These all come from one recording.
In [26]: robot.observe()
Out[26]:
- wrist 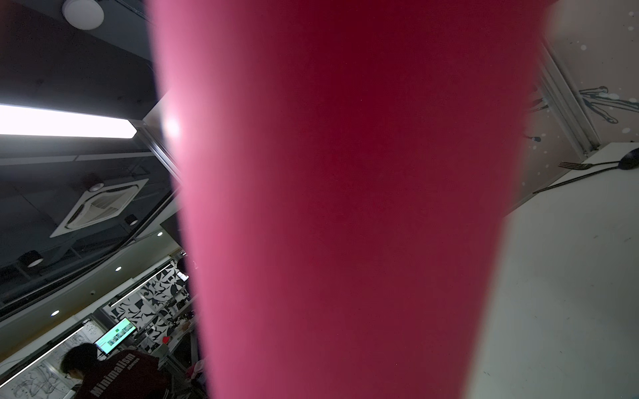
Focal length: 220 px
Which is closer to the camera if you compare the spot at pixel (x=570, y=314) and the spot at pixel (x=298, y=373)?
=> the spot at pixel (x=298, y=373)
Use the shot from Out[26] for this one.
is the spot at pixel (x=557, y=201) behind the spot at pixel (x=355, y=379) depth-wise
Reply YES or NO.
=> YES
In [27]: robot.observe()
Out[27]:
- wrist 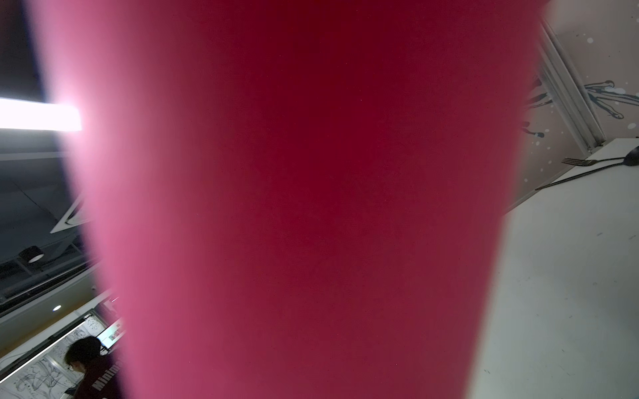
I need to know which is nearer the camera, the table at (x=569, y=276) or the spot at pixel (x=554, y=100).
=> the table at (x=569, y=276)
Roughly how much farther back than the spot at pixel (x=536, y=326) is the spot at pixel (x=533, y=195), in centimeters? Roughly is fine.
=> around 23 centimeters
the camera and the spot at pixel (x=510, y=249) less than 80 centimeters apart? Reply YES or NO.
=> YES
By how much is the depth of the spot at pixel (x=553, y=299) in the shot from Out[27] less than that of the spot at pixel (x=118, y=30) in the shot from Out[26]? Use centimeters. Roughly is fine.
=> 152 centimeters
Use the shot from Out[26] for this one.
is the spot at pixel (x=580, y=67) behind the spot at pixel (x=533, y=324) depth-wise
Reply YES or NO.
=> YES
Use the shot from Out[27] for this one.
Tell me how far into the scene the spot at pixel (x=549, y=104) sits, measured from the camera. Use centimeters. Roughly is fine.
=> around 65 centimeters
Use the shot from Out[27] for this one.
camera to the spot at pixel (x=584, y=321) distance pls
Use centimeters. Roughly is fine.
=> around 36 centimeters
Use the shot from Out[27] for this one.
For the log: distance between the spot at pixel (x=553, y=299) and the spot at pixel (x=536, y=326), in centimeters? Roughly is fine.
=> around 6 centimeters
